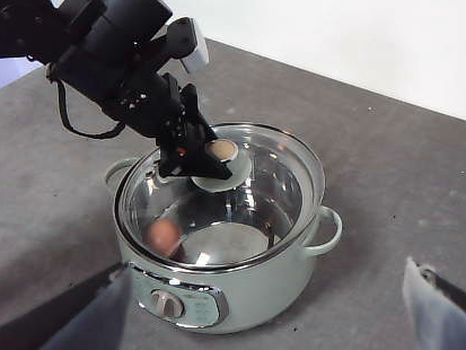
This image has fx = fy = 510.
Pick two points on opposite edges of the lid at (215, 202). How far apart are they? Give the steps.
Real span: about 23.7 cm
Edges: (127, 239), (318, 160)
Span in pixels = sqrt((318 - 127)^2 + (239 - 160)^2) = 207 px
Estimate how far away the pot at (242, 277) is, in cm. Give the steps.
Real span: about 22.6 cm
Edges: (126, 265), (322, 195)
Span in pixels = sqrt((322 - 126)^2 + (265 - 195)^2) = 208 px
Distance from the camera = focal length * real span / span in pixels = 510 * 22.6 / 208 = 55.4 cm
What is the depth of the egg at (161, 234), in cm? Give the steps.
Real span: about 4.6 cm
Edges: (150, 223), (176, 249)
Span in pixels = sqrt((176 - 150)^2 + (249 - 223)^2) = 37 px
Distance from the camera = focal length * real span / span in pixels = 510 * 4.6 / 37 = 63.4 cm
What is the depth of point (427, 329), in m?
0.118
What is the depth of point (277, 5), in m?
0.996
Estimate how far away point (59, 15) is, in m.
0.404
